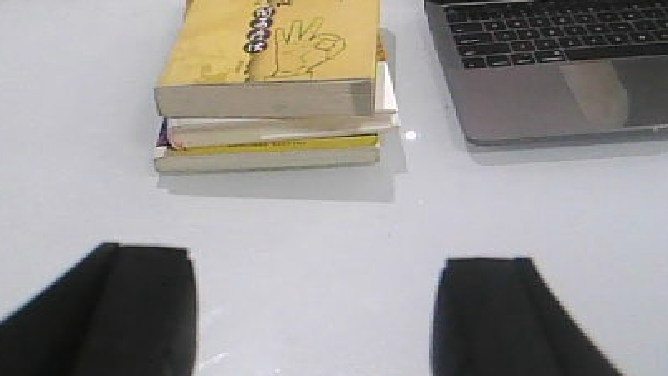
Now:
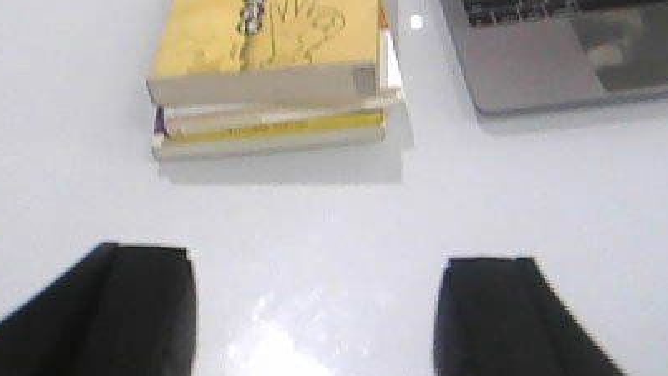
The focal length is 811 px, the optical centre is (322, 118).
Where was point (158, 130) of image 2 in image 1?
[161, 143]
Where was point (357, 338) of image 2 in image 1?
[345, 337]
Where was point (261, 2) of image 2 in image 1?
[267, 27]
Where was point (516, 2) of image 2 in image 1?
[508, 50]
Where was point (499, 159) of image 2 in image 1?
[489, 184]
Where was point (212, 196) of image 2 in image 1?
[210, 206]
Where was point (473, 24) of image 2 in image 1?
[466, 65]
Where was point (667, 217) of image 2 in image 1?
[649, 241]
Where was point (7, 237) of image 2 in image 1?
[6, 235]
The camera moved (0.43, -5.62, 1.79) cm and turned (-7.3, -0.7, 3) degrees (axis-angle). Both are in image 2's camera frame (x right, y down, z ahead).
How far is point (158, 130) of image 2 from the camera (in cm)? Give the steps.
Same point in image 1: (161, 143)
Lens distortion: small
With the camera's turn undone = (161, 143) rotated by (7.3, 0.7, -3) degrees = (170, 48)
Disparity in y = 48 - 130 = -82 px
Pixels from centre = 48 - 118 = -70 px
Depth = (focal length * move down - pixels from centre * move ahead) / disparity = (811 * (-5.62) - (-70) * 1.79) / (-82) = (-4557.82 - (-125.3)) / (-82) = -4432.52 / (-82) = 54.1 cm
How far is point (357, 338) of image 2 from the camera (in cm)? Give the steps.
Same point in image 1: (345, 337)
Lens distortion: small
With the camera's turn undone = (345, 337) rotated by (7.3, 0.7, -3) degrees = (363, 228)
Disparity in y = 228 - 338 = -110 px
Pixels from centre = 228 - 118 = 110 px
Depth = (focal length * move down - pixels from centre * move ahead) / disparity = (811 * (-5.62) - 110 * 1.79) / (-110) = (-4557.82 - 196.9) / (-110) = -4754.72 / (-110) = 43.2 cm
